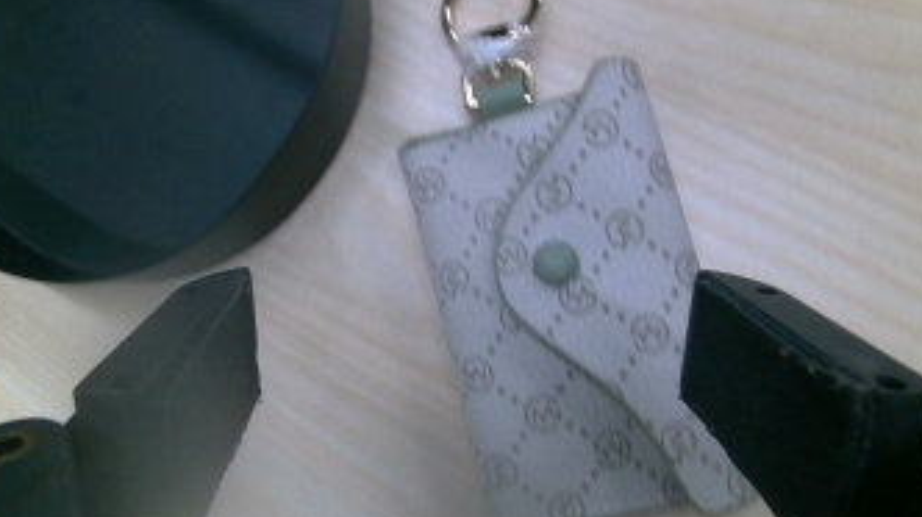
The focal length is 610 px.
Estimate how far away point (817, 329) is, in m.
0.074
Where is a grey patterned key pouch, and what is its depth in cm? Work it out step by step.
Pixel: (540, 187)
Edge pixels: (433, 278), (681, 215)
Size in the image = √((681 − 433)² + (278 − 215)²) = 256 px
True size ≈ 6.0 cm
Distance from the camera = focal length × true size ÷ size in the image = 610 × 6.0 ÷ 256 = 14.3 cm
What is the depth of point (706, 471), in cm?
13.2
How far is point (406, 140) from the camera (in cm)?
17.4
